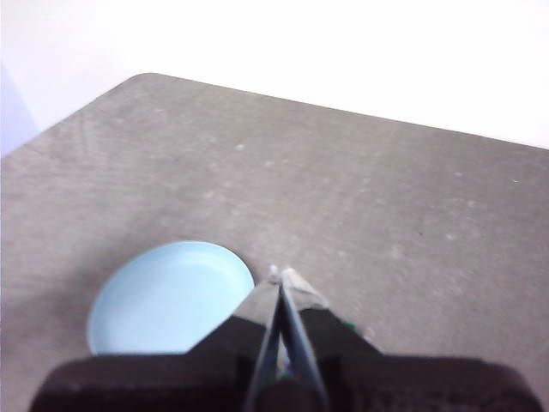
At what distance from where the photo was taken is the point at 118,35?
0.975 metres

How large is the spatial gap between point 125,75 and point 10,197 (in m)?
0.483

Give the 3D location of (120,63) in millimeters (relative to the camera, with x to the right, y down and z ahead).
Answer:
(-419, -370, 1014)

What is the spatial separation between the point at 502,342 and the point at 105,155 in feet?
2.354

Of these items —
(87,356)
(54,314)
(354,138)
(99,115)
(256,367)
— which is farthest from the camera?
(99,115)

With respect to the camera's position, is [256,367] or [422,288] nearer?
[256,367]

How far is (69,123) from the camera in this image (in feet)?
2.816

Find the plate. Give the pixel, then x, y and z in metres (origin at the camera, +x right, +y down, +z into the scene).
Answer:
(167, 297), at (-0.149, 0.122, 0.509)

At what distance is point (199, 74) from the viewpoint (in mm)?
945

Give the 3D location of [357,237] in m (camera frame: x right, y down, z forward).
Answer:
(0.112, 0.048, 0.569)

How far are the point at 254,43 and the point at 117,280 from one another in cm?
56.0

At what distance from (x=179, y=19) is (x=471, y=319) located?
821 millimetres

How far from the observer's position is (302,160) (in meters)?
0.708

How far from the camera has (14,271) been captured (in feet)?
1.841

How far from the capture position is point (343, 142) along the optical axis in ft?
2.432

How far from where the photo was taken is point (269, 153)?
2.396 feet

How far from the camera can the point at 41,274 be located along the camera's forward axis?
555 mm

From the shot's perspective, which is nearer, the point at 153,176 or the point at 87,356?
the point at 87,356
